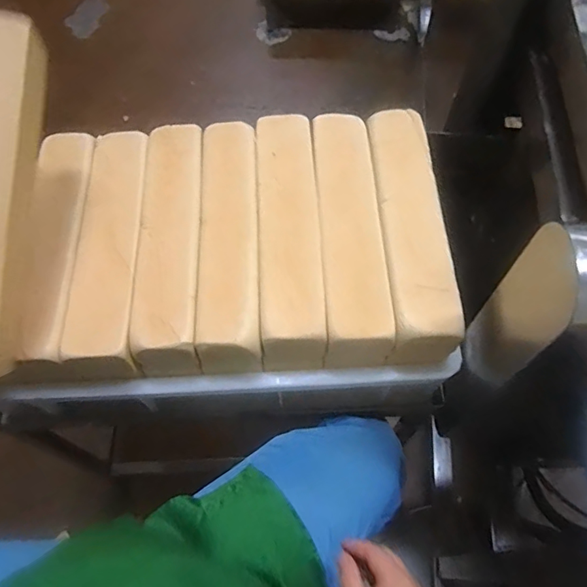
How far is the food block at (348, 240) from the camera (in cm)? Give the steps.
Edges: (347, 114), (360, 365)
Physical span ~ 33.2 cm
Span in pixels = sqrt((360 - 347)**2 + (365 - 114)**2) = 251 px
Focal length ~ 490 px
Depth = focal length * physical span / span in pixels = 490 * 33.2 / 251 = 64.8 cm
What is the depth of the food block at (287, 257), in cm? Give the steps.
Edges: (283, 115), (295, 369)
Physical span ~ 33.6 cm
Span in pixels = sqrt((295 - 283)**2 + (369 - 115)**2) = 254 px
Depth = focal length * physical span / span in pixels = 490 * 33.6 / 254 = 64.8 cm
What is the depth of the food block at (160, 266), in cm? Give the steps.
Edges: (166, 126), (163, 375)
Physical span ~ 33.1 cm
Span in pixels = sqrt((166 - 163)**2 + (375 - 126)**2) = 249 px
Depth = focal length * physical span / span in pixels = 490 * 33.1 / 249 = 65.1 cm
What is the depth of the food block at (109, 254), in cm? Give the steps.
Edges: (109, 134), (96, 378)
Physical span ~ 32.2 cm
Span in pixels = sqrt((109 - 96)**2 + (378 - 134)**2) = 244 px
Depth = focal length * physical span / span in pixels = 490 * 32.2 / 244 = 64.7 cm
